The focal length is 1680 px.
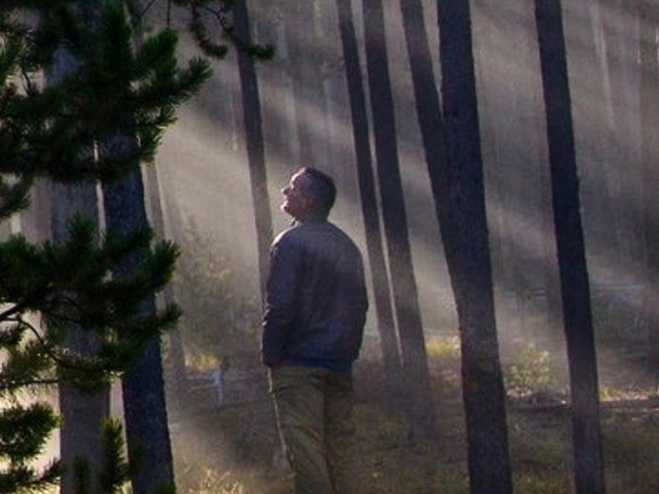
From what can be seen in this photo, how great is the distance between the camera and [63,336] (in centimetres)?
571

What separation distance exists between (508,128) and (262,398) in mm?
20512

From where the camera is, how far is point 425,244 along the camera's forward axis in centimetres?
4597

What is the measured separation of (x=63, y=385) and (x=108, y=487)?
48 centimetres

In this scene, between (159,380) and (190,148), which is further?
(190,148)

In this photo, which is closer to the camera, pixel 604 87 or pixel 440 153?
pixel 440 153

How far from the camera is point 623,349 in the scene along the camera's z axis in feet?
91.8

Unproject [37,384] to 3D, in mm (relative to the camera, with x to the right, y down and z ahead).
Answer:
(-1006, 475, 5759)

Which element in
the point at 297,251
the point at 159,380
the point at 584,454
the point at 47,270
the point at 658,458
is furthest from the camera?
the point at 658,458

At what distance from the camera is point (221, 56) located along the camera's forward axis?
914 centimetres

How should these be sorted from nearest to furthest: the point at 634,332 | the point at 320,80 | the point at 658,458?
the point at 658,458, the point at 634,332, the point at 320,80

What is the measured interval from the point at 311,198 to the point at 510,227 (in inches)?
1088

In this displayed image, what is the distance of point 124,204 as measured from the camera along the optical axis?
861cm

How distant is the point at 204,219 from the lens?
50960mm

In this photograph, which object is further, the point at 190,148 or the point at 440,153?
the point at 190,148

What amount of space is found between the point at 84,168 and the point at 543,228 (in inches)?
1424

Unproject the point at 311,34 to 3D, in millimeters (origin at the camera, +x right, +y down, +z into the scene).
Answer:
(-443, -5325, 42009)

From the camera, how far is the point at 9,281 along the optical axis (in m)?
5.36

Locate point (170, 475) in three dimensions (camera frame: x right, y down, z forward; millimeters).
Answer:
(-799, 1149, 8461)

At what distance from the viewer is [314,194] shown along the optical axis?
38.1 feet

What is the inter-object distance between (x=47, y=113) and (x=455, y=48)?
7913mm

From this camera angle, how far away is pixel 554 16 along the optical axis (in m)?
14.6

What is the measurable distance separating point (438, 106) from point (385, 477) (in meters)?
6.28
